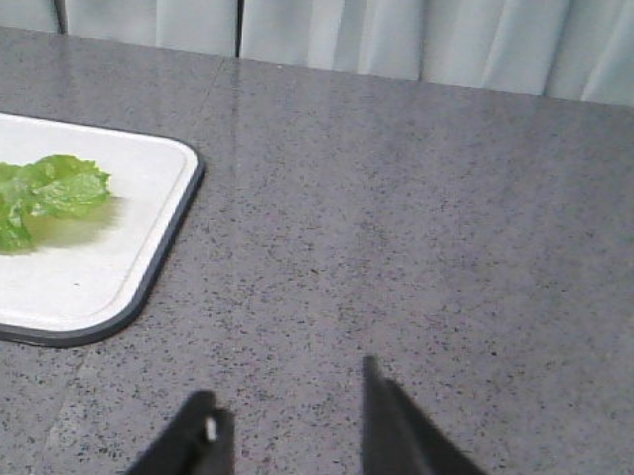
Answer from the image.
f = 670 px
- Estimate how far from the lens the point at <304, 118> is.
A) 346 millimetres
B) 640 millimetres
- B) 640 millimetres
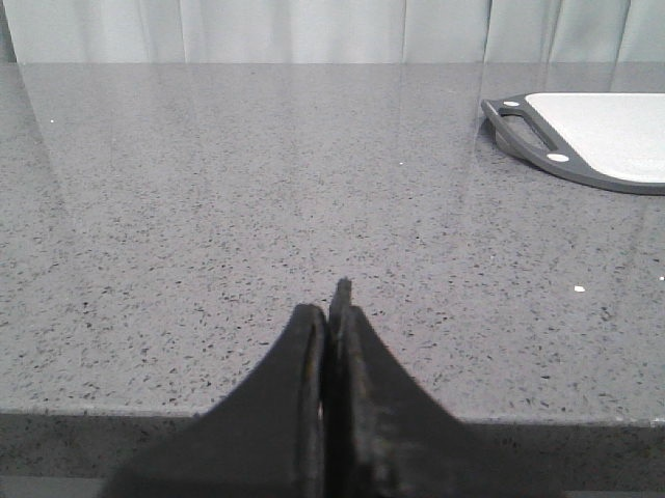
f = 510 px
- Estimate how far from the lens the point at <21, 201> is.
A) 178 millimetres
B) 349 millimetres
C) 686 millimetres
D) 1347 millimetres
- B) 349 millimetres
